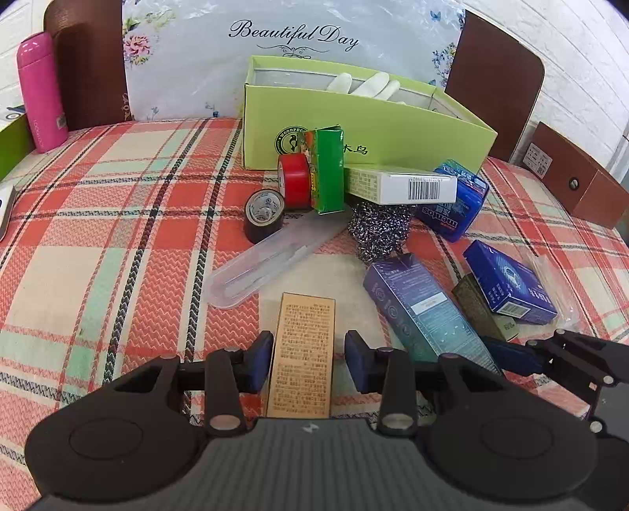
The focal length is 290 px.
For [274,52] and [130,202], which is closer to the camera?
[130,202]

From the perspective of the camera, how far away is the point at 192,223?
0.218 metres

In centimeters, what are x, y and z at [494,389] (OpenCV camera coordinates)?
(5.7, 3.8, 7.1)

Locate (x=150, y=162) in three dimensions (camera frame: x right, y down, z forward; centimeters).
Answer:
(-17.0, -11.0, 26.3)

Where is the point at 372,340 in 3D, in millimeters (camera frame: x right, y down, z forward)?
(39, 46, 175)

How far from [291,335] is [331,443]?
83 mm

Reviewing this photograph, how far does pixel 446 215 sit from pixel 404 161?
0.082 metres

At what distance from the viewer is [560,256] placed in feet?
0.952

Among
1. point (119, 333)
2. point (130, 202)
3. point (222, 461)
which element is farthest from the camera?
point (130, 202)

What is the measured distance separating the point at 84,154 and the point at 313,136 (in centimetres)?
30.3

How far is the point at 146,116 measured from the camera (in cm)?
35.4

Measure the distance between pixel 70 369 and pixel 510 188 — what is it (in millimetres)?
548

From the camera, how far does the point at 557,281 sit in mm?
237

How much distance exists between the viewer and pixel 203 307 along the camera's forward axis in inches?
6.85

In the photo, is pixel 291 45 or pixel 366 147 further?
pixel 291 45

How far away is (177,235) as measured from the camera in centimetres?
20.8

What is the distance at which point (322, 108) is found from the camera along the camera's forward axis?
228 millimetres

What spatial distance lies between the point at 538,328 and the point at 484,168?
0.947 ft

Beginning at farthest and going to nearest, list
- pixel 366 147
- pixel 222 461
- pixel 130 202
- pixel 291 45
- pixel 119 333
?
pixel 291 45
pixel 366 147
pixel 130 202
pixel 119 333
pixel 222 461

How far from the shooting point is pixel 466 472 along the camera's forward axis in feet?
0.132

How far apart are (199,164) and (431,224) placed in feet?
0.779

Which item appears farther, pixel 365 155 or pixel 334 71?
pixel 334 71

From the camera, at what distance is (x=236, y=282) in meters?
0.185
